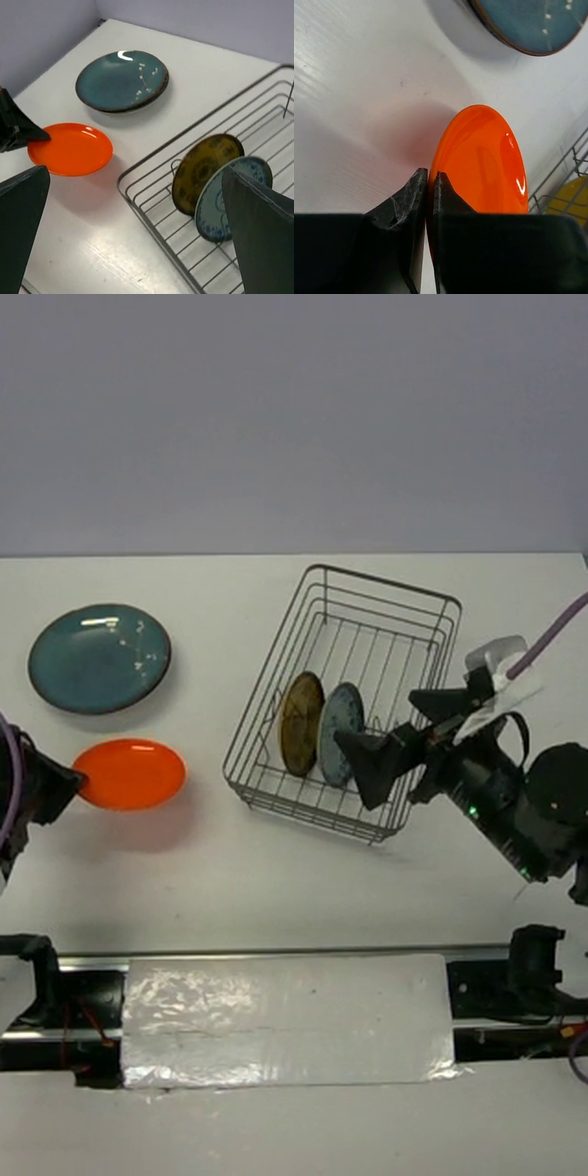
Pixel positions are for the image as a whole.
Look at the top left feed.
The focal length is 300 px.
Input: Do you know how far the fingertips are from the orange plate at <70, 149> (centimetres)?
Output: 44.1 centimetres
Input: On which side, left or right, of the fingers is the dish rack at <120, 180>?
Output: left
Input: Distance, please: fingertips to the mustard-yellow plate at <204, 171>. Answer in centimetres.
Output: 36.1 centimetres
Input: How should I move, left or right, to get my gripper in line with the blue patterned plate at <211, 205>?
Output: right
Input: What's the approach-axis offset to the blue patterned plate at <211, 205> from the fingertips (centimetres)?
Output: 13.0 centimetres
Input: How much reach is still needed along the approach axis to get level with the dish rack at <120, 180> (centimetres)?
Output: 22.9 centimetres
